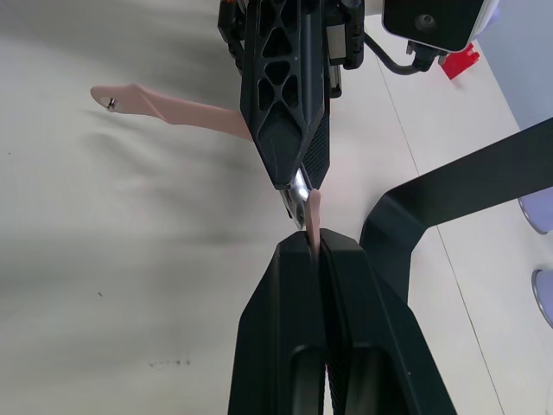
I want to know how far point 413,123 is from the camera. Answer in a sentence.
Point 413,123 lies at roughly 378 mm from the camera.
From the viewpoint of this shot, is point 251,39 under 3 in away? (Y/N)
N.
